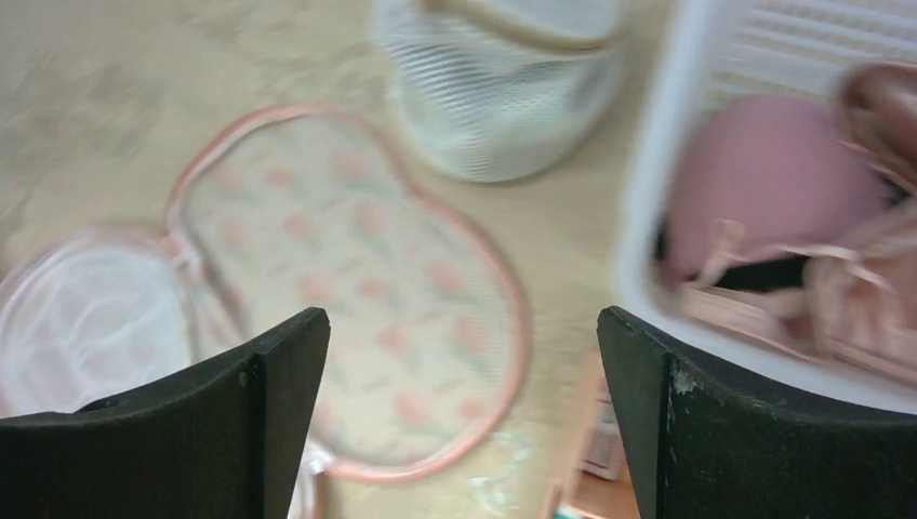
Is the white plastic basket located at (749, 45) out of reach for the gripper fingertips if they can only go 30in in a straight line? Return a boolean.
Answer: False
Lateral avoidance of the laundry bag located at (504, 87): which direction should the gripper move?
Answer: Left.
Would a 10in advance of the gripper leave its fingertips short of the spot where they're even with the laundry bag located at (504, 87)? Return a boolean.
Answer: False
